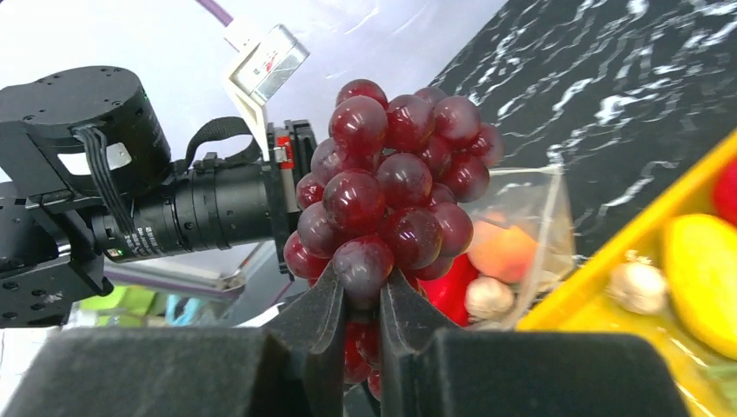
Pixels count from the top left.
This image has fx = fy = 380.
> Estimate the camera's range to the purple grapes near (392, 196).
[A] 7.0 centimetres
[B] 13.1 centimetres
B
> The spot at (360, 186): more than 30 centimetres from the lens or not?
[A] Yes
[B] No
B
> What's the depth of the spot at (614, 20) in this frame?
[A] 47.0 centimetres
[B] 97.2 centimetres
A
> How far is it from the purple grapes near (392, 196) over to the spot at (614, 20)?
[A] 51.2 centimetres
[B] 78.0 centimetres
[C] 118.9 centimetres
A
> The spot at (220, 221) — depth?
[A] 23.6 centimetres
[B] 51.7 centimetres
A
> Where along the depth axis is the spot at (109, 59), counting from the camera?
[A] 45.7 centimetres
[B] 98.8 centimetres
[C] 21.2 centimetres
A
